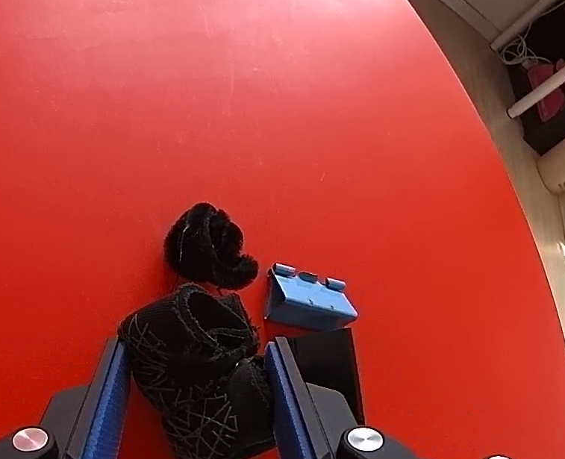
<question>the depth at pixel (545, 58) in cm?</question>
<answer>Approx. 161.0 centimeters</answer>
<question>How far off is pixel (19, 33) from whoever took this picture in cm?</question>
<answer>Approx. 15.7 centimeters</answer>
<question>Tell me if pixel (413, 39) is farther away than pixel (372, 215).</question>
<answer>Yes</answer>
